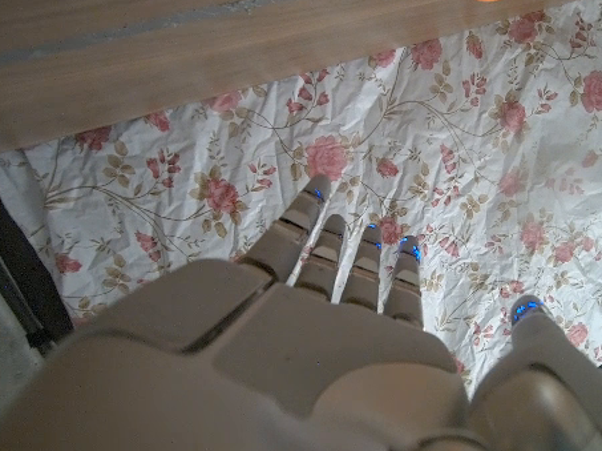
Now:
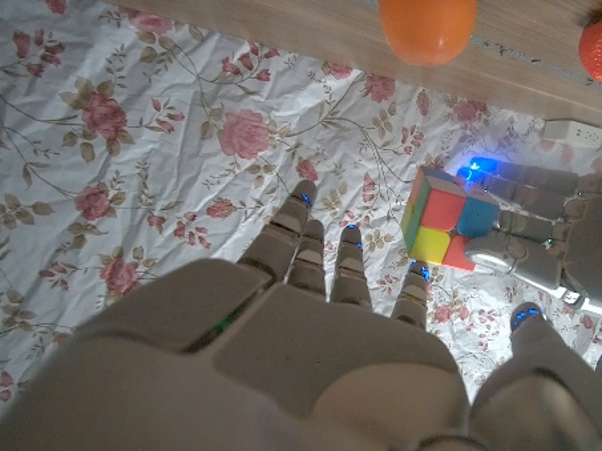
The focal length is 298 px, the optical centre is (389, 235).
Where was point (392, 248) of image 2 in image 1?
[489, 207]
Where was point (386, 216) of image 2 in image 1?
[473, 178]
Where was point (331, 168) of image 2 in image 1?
[407, 155]
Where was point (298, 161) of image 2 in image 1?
[376, 163]
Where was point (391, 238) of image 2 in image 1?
[485, 198]
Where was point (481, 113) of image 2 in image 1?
[541, 23]
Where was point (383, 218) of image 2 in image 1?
[471, 182]
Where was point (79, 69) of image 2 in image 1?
[193, 167]
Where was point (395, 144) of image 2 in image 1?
[460, 102]
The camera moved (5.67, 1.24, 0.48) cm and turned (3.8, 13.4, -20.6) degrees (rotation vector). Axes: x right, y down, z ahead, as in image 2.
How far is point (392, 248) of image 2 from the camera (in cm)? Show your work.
Same point in image 1: (489, 207)
Lens distortion: small
Corrected for the turn = (489, 207) rotated by (-3.8, -13.4, 20.6) degrees = (417, 250)
Parallax in x = 417 - 392 = 25 px
Pixels from centre = 417 - 389 = 28 px
Depth = (focal length * move right - pixels from centre * move ahead) / parallax = (298 * 5.67 - 28 * 0.48) / 25 = (1689.66 - 13.44) / 25 = 1676.22 / 25 = 67.0 cm
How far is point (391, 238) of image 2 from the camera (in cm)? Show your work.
Same point in image 1: (485, 198)
Lens distortion: small
Corrected for the turn = (485, 198) rotated by (-3.8, -13.4, 20.6) degrees = (416, 241)
Parallax in x = 416 - 391 = 25 px
Pixels from centre = 416 - 389 = 27 px
Depth = (focal length * move right - pixels from centre * move ahead) / parallax = (298 * 5.67 - 27 * 0.48) / 25 = (1689.66 - 12.96) / 25 = 1676.7 / 25 = 67.1 cm
